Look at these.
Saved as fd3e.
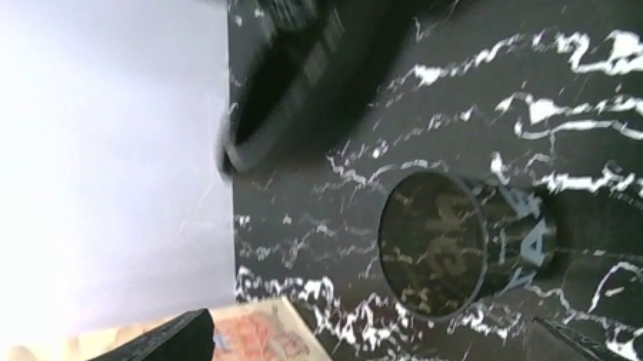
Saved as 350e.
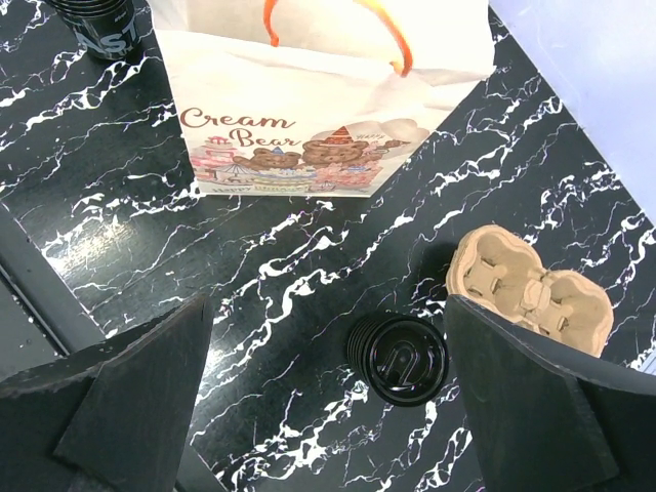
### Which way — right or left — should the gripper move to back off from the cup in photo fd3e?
left

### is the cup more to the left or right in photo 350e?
left

